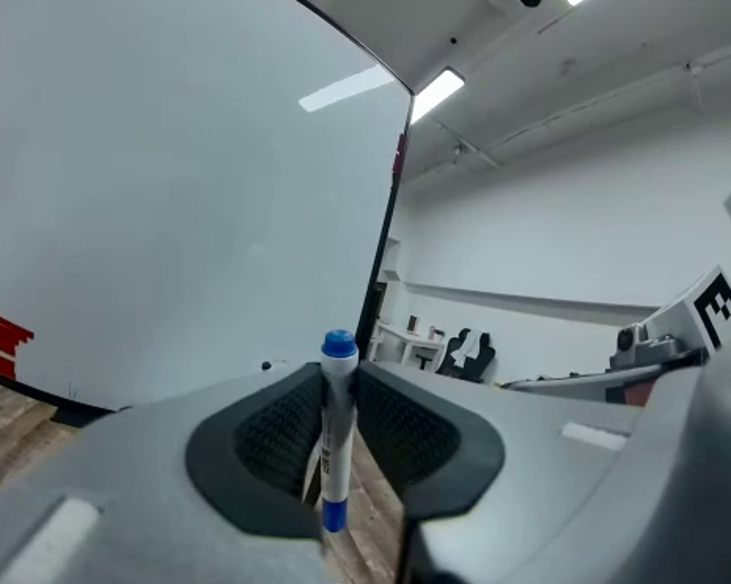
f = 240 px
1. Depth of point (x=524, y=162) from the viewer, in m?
2.24 m.
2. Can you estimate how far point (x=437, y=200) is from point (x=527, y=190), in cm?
Just about 148 cm.
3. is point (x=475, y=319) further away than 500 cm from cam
No.
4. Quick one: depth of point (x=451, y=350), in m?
Looks like 2.59 m.
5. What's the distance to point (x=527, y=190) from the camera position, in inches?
Depth: 87 in.
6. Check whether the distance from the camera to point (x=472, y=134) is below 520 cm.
Yes.
